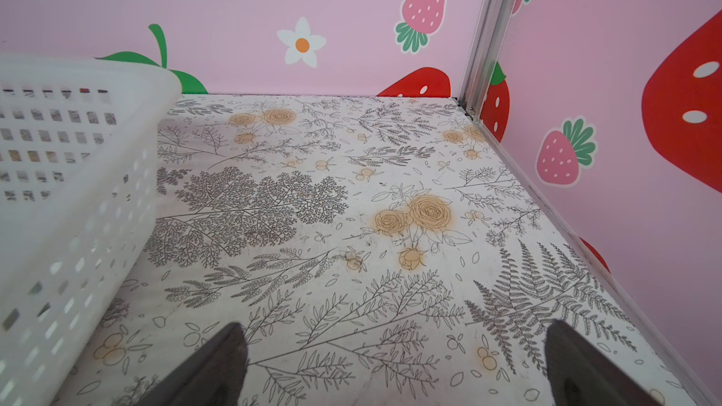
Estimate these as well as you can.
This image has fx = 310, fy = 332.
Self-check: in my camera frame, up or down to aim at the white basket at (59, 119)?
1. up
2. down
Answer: 1.
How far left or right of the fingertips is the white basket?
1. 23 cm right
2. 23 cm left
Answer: 2.
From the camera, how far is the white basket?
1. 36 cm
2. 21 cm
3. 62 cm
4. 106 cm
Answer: 2.
